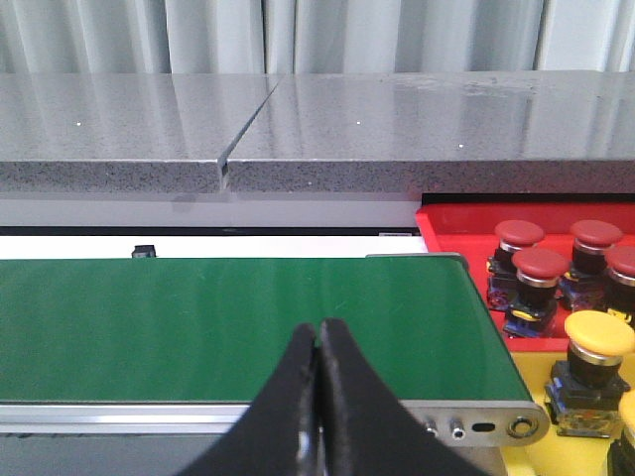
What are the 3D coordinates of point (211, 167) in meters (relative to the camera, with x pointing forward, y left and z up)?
(0.528, 0.111, 0.064)

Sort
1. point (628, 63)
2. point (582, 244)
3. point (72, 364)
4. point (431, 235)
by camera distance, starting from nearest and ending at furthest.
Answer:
point (72, 364), point (582, 244), point (431, 235), point (628, 63)

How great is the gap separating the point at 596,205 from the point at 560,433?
31.6 centimetres

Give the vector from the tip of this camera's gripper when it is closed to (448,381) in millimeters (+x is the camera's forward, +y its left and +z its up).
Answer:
(148, -69, -52)

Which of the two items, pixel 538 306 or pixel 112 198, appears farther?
pixel 112 198

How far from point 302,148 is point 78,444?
1.250ft

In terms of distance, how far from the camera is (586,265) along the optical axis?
15.94 inches

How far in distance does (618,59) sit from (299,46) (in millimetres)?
675

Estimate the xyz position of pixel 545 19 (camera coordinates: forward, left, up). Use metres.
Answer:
(1.039, -0.486, 0.437)

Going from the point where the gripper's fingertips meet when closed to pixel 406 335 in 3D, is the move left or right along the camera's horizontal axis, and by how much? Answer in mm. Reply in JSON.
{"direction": "right", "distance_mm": 53}

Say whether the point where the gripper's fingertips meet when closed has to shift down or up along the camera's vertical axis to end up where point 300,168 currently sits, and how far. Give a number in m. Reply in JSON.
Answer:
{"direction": "up", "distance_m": 0.095}

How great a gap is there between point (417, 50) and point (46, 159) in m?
0.844

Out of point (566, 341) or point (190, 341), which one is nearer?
point (190, 341)

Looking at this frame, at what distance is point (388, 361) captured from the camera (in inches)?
10.99

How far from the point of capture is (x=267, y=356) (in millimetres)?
285

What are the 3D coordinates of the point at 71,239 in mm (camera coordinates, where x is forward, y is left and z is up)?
(574, 283, -15)

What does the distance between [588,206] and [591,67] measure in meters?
0.668

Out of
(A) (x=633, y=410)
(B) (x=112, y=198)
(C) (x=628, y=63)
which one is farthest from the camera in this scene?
(C) (x=628, y=63)

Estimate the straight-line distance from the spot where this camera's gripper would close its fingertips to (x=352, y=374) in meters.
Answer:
0.031

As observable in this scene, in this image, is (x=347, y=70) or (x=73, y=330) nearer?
(x=73, y=330)

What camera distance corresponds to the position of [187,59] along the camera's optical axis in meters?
1.108

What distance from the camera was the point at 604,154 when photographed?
52.7cm

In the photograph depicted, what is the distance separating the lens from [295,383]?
0.084 m

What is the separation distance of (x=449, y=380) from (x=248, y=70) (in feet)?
3.148

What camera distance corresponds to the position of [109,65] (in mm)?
1138

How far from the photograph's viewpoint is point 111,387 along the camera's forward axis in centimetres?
26.6

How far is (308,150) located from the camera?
556 millimetres
